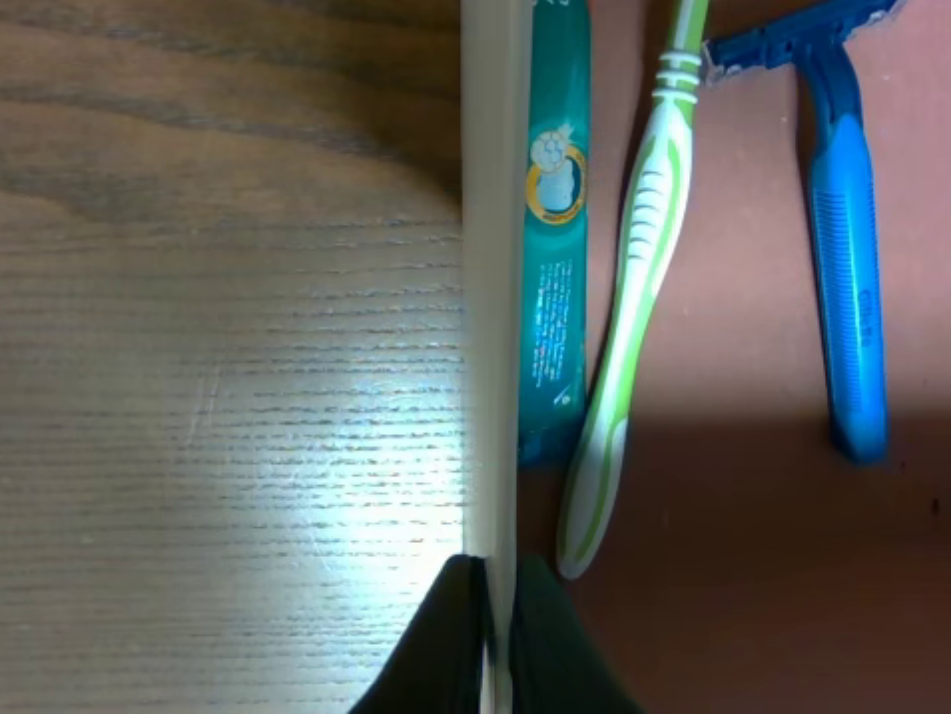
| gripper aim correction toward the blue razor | Right: 68 mm and up: 73 mm. |
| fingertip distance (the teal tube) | 75 mm. |
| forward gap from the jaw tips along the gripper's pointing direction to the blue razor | 80 mm. |
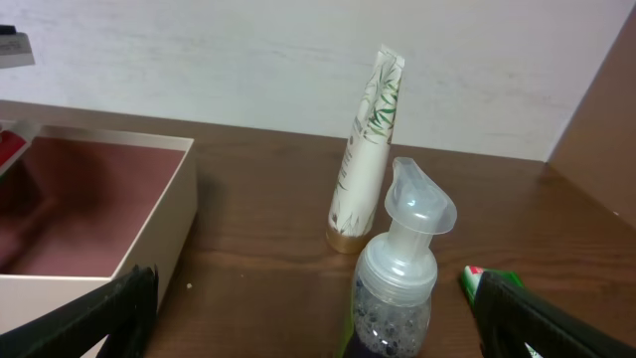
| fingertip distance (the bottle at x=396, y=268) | 84 mm. |
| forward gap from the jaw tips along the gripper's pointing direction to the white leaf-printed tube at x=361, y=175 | 205 mm. |
